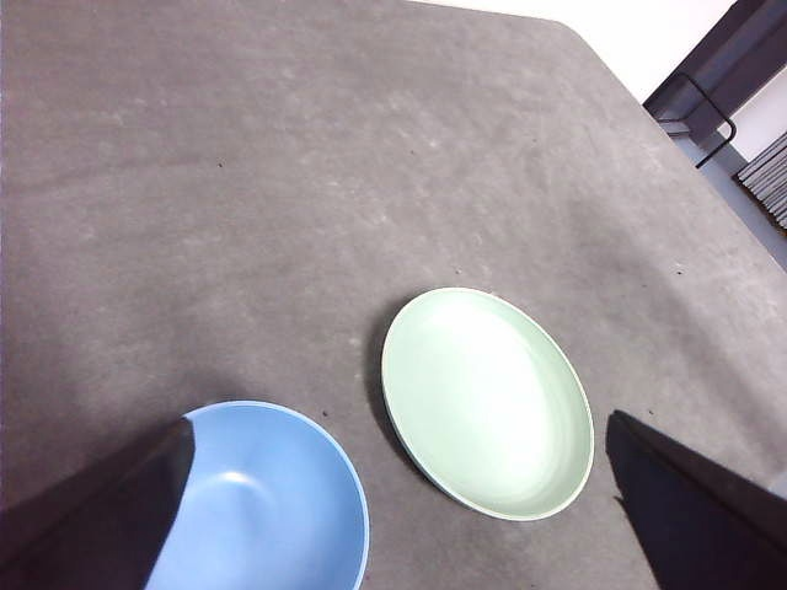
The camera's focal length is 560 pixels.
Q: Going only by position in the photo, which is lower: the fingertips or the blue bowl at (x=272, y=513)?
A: The blue bowl at (x=272, y=513) is lower in the photo.
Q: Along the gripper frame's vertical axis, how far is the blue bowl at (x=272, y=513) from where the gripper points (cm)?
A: For the arm to point straight at the blue bowl at (x=272, y=513), its up/down shift in the gripper's own frame is 17.6 centimeters down.
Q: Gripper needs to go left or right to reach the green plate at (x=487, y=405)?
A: From what I can see, right.
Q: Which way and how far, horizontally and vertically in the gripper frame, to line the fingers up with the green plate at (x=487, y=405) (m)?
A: You'd move 0.070 meters to the right and 0.179 meters down.
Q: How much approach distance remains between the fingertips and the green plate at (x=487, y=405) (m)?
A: Something like 0.302 meters.
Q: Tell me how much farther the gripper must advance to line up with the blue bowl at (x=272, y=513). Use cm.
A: Estimated 17.2 centimeters.
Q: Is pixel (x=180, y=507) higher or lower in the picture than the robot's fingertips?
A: In the picture, pixel (x=180, y=507) appears lower than the robot's fingertips.
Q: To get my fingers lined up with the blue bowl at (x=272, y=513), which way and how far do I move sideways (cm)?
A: Around 8.1 centimeters to the left.
